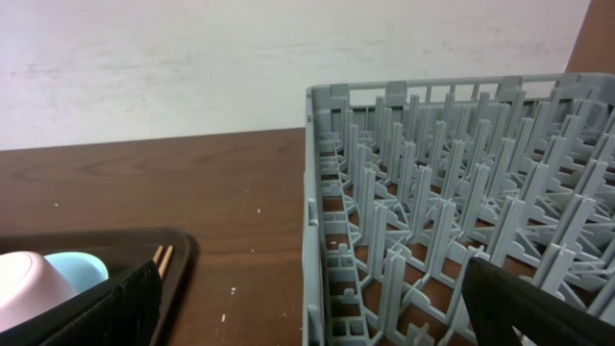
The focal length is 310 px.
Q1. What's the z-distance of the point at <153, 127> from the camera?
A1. Around 0.608m.

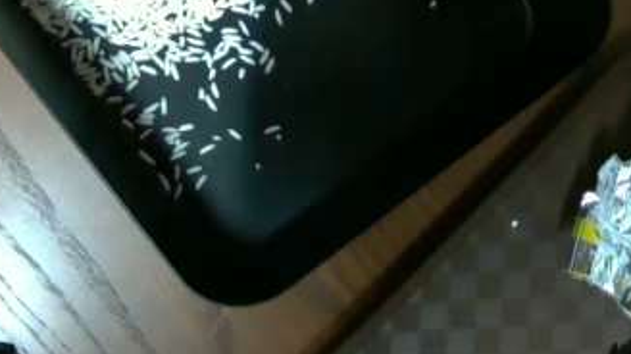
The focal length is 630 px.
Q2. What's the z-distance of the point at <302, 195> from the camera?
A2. Around 0.252m.

